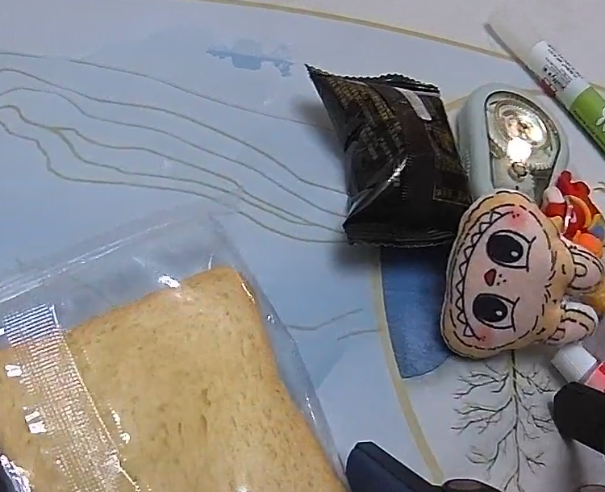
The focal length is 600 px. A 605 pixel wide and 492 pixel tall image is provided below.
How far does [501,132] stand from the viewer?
240 millimetres

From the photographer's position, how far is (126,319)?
14.6cm

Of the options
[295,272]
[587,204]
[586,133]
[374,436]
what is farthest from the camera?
[586,133]

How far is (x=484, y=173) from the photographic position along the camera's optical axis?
0.728 feet

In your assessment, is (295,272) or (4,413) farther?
(295,272)

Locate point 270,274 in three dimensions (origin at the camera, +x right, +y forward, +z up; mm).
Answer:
(-10, 194, -9)

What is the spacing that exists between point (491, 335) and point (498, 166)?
0.08 metres

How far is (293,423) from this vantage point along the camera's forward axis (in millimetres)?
142

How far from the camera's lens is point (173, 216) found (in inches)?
7.78

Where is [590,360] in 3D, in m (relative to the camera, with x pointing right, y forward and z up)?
(0.099, 0.185, -0.035)

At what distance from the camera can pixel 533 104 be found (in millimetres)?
254

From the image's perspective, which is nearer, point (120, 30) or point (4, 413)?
point (4, 413)

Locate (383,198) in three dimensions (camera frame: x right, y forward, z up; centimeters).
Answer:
(2.6, 19.2, 1.5)

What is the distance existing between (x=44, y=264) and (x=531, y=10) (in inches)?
12.31

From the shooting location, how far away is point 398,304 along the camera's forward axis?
20.0cm

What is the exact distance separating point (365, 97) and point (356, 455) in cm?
12.3

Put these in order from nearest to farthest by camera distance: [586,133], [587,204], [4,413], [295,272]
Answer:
1. [4,413]
2. [295,272]
3. [587,204]
4. [586,133]

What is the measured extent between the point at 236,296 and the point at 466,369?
0.08 meters

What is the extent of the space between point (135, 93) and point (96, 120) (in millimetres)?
21

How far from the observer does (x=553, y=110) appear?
0.28m

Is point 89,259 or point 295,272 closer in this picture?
point 89,259

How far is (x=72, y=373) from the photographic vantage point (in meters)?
0.13

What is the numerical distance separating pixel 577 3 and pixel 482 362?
29.6cm
